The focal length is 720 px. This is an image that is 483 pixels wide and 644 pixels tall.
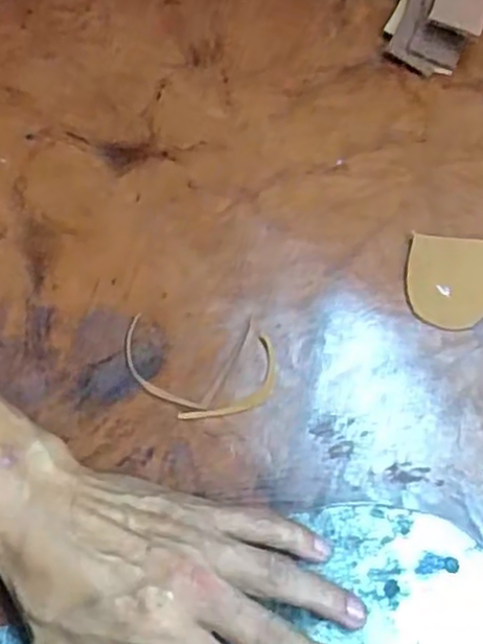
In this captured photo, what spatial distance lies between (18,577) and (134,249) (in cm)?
18.8

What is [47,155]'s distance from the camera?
0.446m

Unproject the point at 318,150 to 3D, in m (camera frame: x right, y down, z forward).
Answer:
(0.048, -0.107, 0.439)

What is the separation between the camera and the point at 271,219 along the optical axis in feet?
1.395

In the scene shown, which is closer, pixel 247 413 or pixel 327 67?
pixel 247 413

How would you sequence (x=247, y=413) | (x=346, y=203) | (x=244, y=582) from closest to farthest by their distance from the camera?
(x=244, y=582)
(x=247, y=413)
(x=346, y=203)

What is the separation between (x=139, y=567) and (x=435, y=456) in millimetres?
157

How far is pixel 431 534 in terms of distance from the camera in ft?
1.156

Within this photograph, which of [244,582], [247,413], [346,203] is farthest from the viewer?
[346,203]

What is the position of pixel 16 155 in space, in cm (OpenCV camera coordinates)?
(-13.8, -10.3, 44.3)

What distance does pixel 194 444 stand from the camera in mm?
373

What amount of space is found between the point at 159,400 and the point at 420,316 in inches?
5.91

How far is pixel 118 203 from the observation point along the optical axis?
1.419 ft

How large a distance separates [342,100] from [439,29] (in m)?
0.073

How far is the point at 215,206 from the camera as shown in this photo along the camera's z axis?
16.89 inches

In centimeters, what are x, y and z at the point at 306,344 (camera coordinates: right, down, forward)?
(3.6, 1.2, 39.0)

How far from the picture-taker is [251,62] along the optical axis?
469 mm

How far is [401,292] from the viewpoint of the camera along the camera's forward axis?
1.315 ft

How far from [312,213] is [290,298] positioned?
0.058 metres

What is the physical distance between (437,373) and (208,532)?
0.484ft

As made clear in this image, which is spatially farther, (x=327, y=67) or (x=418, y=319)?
(x=327, y=67)

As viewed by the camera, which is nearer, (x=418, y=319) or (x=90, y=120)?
(x=418, y=319)

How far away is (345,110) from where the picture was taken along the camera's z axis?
0.453 metres
